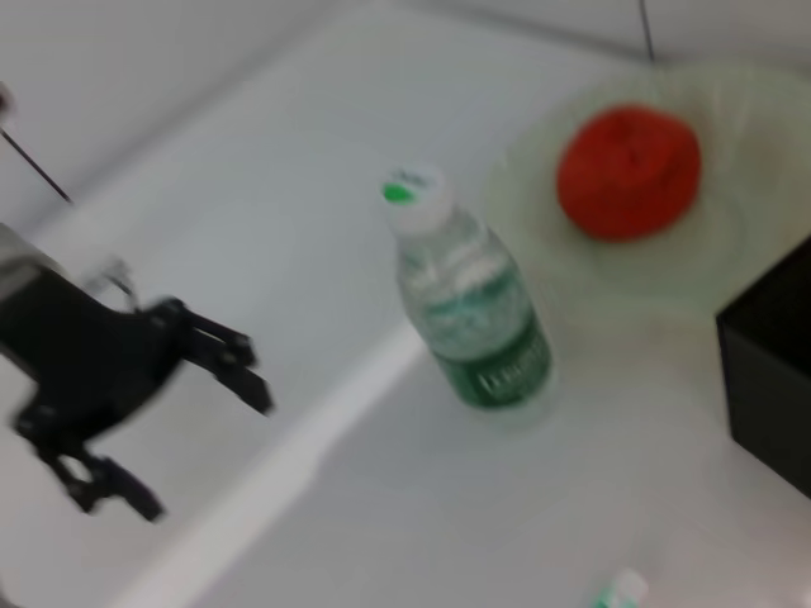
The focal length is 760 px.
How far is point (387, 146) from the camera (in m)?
0.661
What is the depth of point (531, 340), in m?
0.394
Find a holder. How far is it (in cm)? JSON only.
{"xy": [773, 381], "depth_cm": 31.0}
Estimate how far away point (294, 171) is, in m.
0.685
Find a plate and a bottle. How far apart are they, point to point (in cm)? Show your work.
Plate: at (748, 242), depth ≈ 45.4 cm
Bottle: at (465, 305), depth ≈ 35.9 cm
Difference in the image plane ≈ 17.6 cm
Depth difference = 45.4 − 35.9 = 9.5 cm
Straight-line distance = √(difference in the image plane² + depth difference²) = √(17.6² + 9.5²) = 20.0 cm
